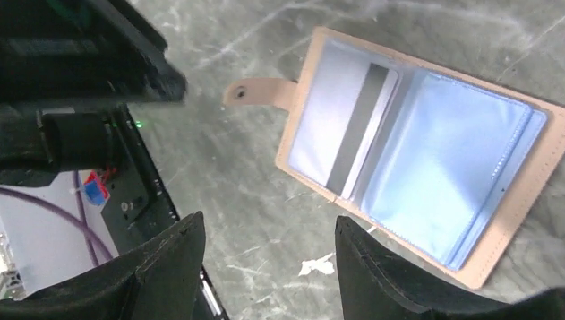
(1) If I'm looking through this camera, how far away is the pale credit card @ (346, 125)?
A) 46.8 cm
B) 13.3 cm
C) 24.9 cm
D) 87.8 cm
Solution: C
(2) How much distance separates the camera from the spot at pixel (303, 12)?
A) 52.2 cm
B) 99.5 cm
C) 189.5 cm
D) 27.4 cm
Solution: D
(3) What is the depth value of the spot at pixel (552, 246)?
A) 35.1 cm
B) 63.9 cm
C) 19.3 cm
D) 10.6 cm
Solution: C
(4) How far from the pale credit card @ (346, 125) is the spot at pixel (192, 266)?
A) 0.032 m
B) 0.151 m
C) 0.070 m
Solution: B
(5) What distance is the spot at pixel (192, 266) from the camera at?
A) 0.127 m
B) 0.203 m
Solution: A
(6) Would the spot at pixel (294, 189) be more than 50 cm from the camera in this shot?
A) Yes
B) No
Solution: B
